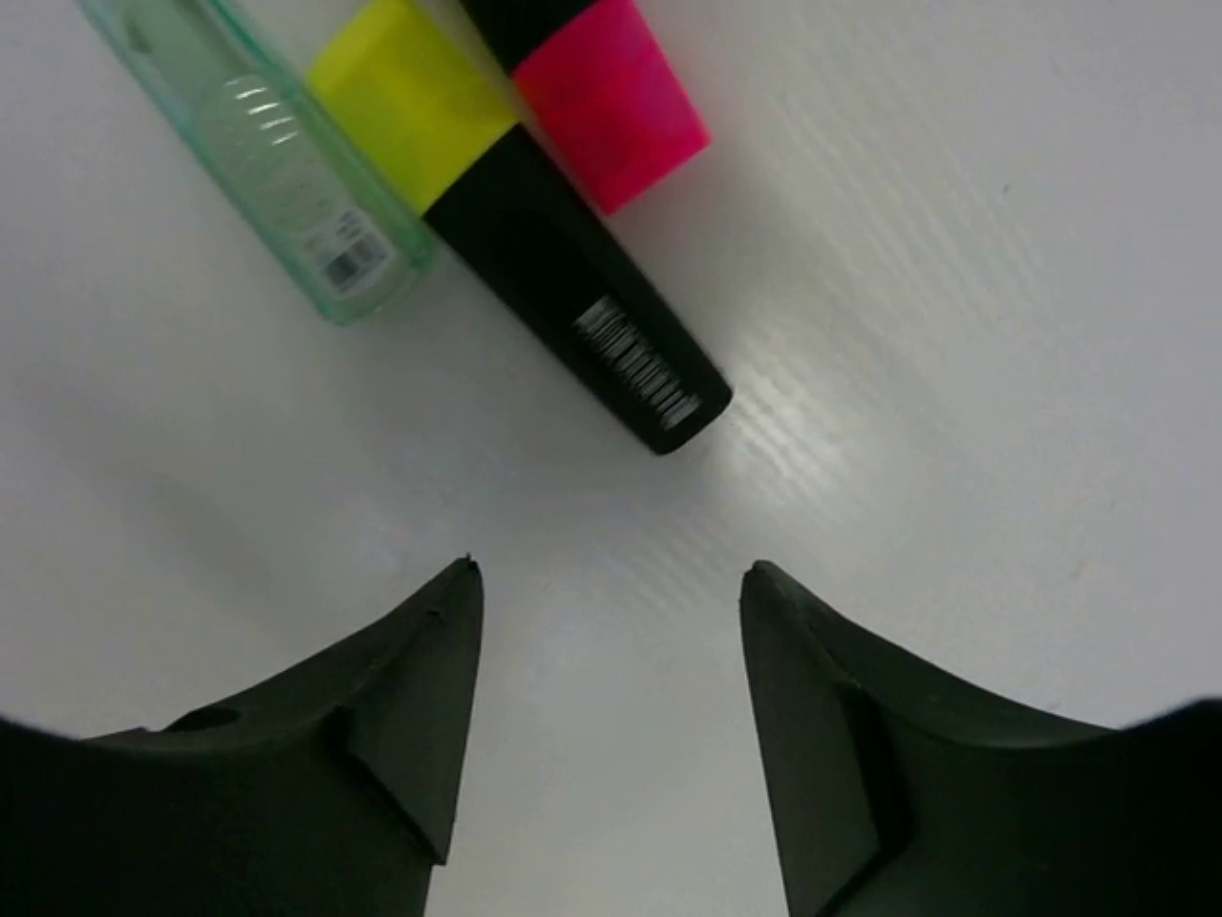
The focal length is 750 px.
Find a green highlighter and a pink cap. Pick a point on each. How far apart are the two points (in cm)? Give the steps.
Green highlighter: pixel (337, 228), depth ≈ 14.9 cm
Pink cap: pixel (604, 94), depth ≈ 14.1 cm
Difference in the image plane ≈ 5.8 cm
Depth difference = 14.9 − 14.1 = 0.8 cm
Total distance = √(difference in the image plane² + depth difference²) = √(5.8² + 0.8²) = 5.9 cm
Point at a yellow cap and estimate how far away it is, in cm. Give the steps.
Location: (392, 81)
Opposite edges: (356, 144), (458, 49)
Apparent size = √((458 − 356)² + (144 − 49)²) = 139 px
Physical size ≈ 2.7 cm
Distance from the camera = focal length × physical size / apparent size = 750 × 2.7 / 139 = 14.6 cm
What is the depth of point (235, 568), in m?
0.19
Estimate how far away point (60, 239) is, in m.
0.16
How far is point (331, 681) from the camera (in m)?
0.09
